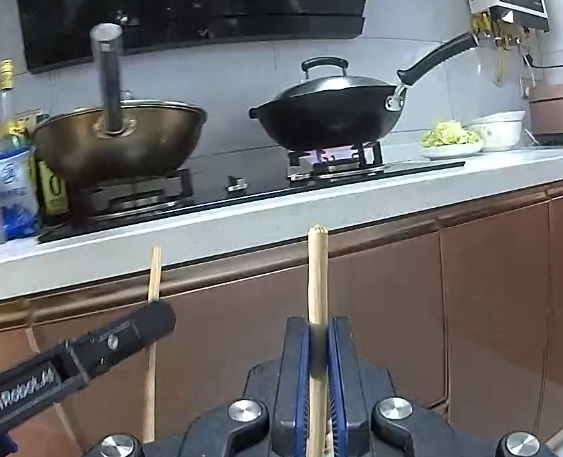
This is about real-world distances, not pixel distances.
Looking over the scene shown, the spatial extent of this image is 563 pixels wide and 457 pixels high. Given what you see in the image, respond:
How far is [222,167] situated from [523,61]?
4.093ft

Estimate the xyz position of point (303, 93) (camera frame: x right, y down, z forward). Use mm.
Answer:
(38, -244, 720)

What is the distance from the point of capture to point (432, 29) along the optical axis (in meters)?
1.20

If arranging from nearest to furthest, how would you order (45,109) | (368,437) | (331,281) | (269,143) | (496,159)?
(368,437), (331,281), (496,159), (45,109), (269,143)

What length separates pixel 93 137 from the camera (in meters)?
0.56

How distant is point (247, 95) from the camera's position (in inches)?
40.96

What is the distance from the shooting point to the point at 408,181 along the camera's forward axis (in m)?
0.55

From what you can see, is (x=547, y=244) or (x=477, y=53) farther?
(x=477, y=53)

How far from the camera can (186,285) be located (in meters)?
0.47

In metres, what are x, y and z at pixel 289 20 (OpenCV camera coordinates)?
(0.012, -0.544, 0.981)

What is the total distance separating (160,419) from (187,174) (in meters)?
0.45

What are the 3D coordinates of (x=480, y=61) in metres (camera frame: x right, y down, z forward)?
(0.708, -0.606, 1.272)

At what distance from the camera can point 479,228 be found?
60.5cm

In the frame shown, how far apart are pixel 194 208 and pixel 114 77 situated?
0.691ft

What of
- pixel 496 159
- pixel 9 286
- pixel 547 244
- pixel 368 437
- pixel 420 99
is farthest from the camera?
pixel 420 99

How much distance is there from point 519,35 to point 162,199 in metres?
1.43

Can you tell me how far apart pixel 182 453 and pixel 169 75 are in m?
1.03

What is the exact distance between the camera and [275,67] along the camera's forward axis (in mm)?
1053

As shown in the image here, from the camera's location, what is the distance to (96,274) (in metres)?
0.43

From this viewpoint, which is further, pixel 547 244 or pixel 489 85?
pixel 489 85

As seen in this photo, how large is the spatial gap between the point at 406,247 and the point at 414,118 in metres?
0.78

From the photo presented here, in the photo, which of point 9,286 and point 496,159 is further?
point 496,159

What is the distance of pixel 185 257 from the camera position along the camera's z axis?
18.02 inches
